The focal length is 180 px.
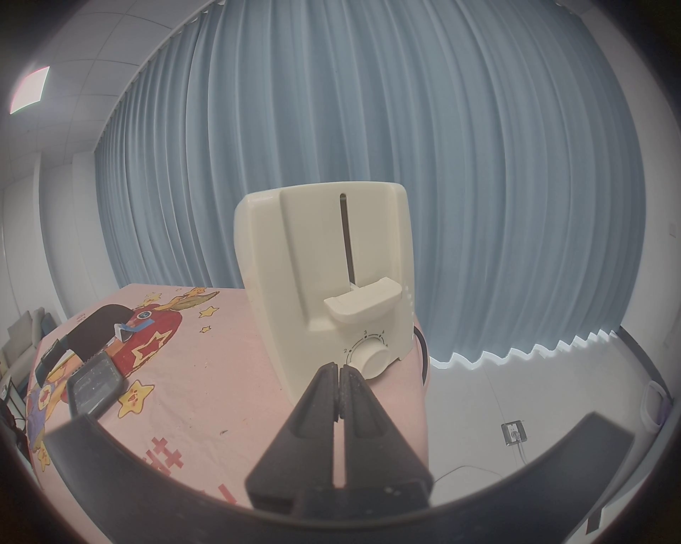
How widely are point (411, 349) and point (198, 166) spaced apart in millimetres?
1293

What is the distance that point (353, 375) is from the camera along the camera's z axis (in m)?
0.078

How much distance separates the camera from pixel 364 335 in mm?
124

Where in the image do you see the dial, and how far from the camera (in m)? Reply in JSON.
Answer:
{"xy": [370, 357], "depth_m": 0.120}

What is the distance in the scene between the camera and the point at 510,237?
2.039 ft

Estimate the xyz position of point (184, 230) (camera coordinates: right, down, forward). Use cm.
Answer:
(-103.5, -27.4, 98.1)

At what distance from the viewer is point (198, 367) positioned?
0.168 metres

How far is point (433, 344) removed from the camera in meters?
0.940

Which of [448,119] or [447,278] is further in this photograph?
[447,278]

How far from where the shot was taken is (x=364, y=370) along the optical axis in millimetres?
121

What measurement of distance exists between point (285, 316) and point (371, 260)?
0.064m

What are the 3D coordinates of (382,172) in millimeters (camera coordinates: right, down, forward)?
(166, -403, 679)

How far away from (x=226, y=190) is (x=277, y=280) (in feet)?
3.465

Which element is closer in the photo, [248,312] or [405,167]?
[248,312]

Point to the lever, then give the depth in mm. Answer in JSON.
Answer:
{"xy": [362, 301], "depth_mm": 107}

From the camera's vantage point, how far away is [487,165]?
572mm

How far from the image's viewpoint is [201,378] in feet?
0.501

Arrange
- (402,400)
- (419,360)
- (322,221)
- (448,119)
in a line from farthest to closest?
(448,119)
(419,360)
(402,400)
(322,221)

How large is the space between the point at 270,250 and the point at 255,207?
2.4 cm
